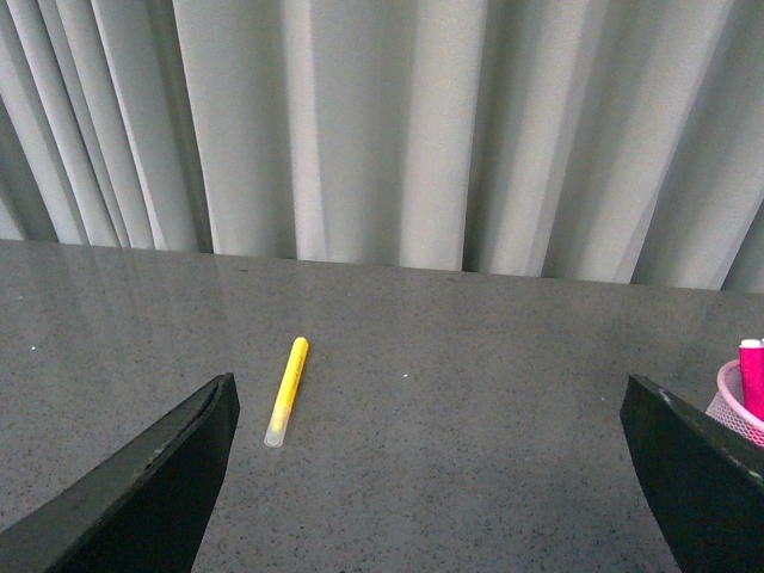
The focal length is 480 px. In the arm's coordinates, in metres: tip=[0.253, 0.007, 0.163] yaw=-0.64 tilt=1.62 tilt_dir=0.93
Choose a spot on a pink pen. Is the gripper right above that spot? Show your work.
Pink pen: at (752, 349)
Spot straight below the gripper: below the image
Error right in the image ≈ 0.273 m
Error up in the image ≈ 0.213 m
Image right, in the arm's axes = (cos(yaw), sin(yaw)) = (cos(-0.64), sin(-0.64)) = (0.802, -0.597)
Image up, in the arm's axes = (-sin(yaw), cos(yaw)) = (0.597, 0.802)
Move = error right × image right + error up × image up = 0.273 × (0.802, -0.597) + 0.213 × (0.597, 0.802) = (0.346, 0.008) m
Target = tip + move = (0.253, 0.007) + (0.346, 0.008) = (0.599, 0.015) m
Length of the move = √(0.346² + 0.008²) = 0.346 m
Lined up (within 0.02 m)? 0.346 ≥ 0.02, so no
